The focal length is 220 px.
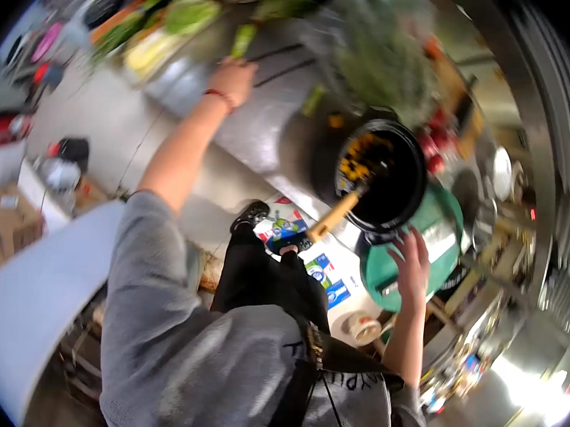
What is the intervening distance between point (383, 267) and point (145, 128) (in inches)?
59.28

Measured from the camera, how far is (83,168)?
3.499 ft

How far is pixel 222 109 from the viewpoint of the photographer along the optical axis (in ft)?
1.10

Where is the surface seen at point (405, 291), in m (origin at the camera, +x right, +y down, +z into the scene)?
(0.224, 0.142, 0.344)

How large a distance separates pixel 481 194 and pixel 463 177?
0.509 ft

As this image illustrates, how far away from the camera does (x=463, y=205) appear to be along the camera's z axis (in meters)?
0.66

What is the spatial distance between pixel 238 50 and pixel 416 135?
52.6 centimetres

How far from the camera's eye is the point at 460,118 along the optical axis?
1.681 ft

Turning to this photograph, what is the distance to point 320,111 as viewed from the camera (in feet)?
1.55

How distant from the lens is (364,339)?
1.54 meters

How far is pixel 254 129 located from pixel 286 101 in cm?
9.8

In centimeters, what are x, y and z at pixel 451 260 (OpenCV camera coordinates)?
(62.6, 16.7, 63.7)

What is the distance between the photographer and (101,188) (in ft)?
3.54

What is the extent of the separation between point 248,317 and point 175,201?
18.1cm

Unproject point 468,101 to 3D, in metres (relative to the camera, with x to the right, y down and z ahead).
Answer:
(0.681, -0.432, 0.521)

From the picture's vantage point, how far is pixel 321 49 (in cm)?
37.2

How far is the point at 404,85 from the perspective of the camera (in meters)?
0.35

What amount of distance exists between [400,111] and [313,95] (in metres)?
0.20
